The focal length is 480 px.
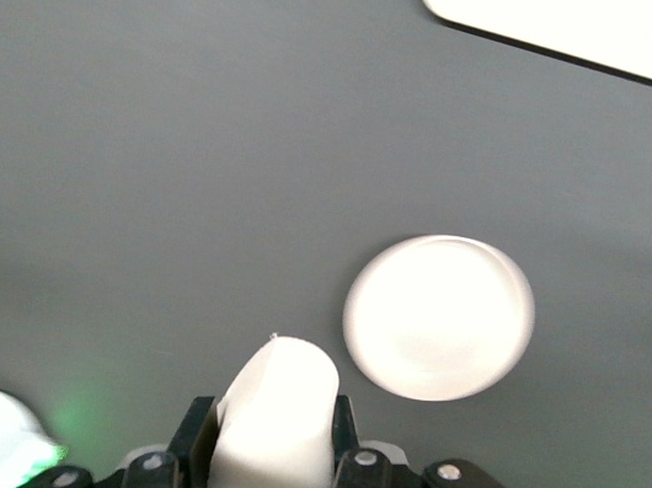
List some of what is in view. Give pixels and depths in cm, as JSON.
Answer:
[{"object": "bun", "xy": [270, 435], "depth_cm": 13.3}]

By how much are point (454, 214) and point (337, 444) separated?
0.429m

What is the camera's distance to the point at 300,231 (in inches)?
20.79

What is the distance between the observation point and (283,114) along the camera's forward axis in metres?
0.499

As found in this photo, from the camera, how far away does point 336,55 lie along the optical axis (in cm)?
48.7

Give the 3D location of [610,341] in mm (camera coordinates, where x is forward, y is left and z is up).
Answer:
(564, -332, -114)

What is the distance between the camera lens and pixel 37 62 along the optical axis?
1.584 ft

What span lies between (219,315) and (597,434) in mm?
487

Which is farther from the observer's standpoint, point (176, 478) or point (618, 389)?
point (618, 389)

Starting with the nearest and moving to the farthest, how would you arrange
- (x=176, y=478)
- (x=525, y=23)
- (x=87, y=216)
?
1. (x=176, y=478)
2. (x=525, y=23)
3. (x=87, y=216)

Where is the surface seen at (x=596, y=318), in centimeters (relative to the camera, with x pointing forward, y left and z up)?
(55.8, -31.0, -8.7)

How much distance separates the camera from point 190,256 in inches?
20.96

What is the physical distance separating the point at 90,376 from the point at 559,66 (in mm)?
628

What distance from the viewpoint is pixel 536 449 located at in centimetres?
59.7

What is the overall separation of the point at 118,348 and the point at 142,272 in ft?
0.339

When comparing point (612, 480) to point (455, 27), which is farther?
point (612, 480)

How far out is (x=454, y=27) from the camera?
0.483 metres

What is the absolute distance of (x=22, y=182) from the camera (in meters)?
0.511
